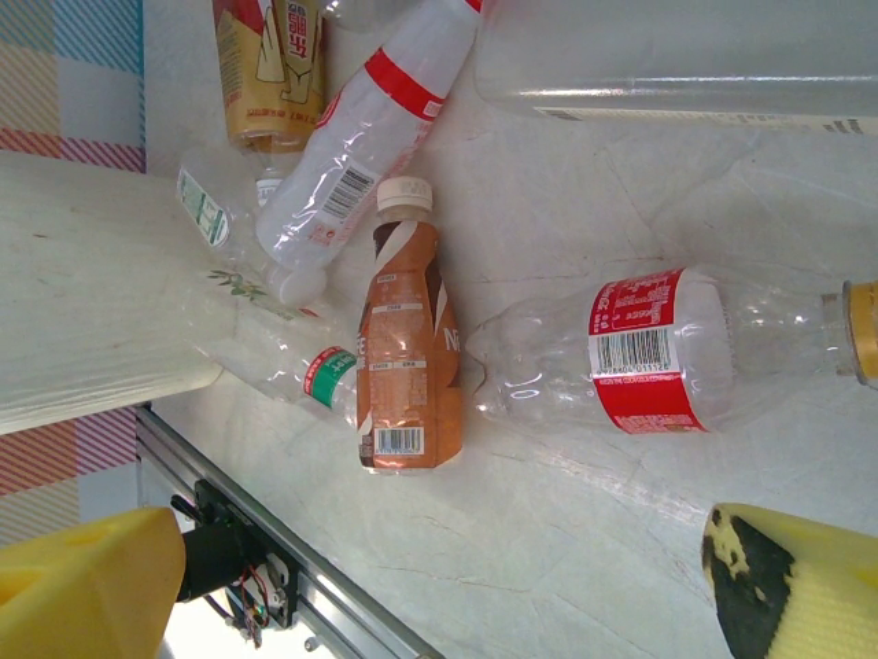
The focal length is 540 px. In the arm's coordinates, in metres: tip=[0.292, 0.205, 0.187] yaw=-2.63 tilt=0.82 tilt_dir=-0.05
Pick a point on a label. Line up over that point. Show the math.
Label: at (638, 350)
Spot straight below the gripper: (679, 415)
Error right in the picture ~ -0.012 m
Error up in the picture ~ 0.022 m
Picture right, in the arm's axes = (cos(yaw), sin(yaw)) = (cos(-2.63), sin(-2.63)) = (-0.872, -0.490)
Picture up, in the arm's axes = (-sin(yaw), cos(yaw)) = (0.490, -0.872)
Move = error right * picture right + error up * picture up = -0.012 * (-0.872, -0.490) + 0.022 * (0.490, -0.872) = (0.021, -0.013) m
New position = tip + move = (0.292, 0.205) + (0.021, -0.013) = (0.313, 0.192) m
Distance to move = sqrt(0.021**2 + (-0.013)**2) = 0.025 m
Lined up to begin with (within 0.02 m)? 0.025 >= 0.02, so no
